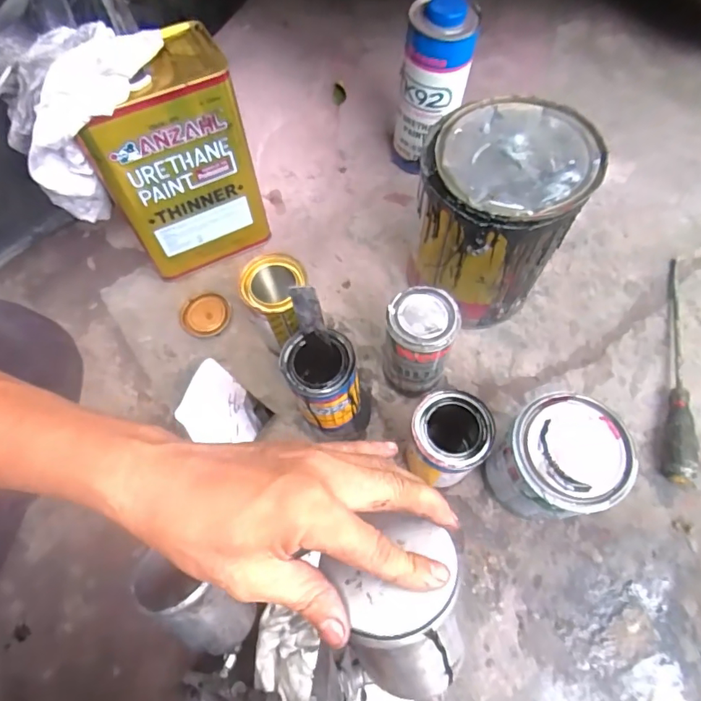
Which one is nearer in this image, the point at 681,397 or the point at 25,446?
the point at 25,446

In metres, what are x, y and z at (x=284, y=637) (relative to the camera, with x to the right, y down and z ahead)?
(-0.064, 0.280, 0.470)

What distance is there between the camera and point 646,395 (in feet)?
1.893

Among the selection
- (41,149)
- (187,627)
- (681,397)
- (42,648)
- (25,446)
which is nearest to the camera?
(25,446)

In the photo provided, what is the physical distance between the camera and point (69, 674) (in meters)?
0.479

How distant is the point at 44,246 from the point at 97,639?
519 mm

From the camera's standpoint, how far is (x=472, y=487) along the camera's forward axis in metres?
0.537

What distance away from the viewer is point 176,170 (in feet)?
1.737

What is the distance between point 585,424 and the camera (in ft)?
1.409

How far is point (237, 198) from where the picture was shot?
60.0 cm

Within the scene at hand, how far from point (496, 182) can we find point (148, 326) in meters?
0.460

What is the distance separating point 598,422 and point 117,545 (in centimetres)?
51.0

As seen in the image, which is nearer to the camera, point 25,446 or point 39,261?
point 25,446

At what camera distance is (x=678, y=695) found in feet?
1.497

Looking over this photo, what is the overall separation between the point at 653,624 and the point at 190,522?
492mm

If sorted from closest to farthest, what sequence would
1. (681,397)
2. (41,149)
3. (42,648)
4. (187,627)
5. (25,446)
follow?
1. (25,446)
2. (187,627)
3. (41,149)
4. (42,648)
5. (681,397)

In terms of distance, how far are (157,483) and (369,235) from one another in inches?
20.01

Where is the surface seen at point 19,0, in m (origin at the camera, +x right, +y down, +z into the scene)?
(-0.375, -0.396, 0.547)

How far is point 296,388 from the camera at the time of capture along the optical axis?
1.519 feet

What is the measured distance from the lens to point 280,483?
232 millimetres

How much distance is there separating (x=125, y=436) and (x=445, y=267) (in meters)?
0.367

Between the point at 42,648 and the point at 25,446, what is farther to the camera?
the point at 42,648

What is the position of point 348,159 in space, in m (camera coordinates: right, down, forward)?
(-0.003, -0.296, 0.750)
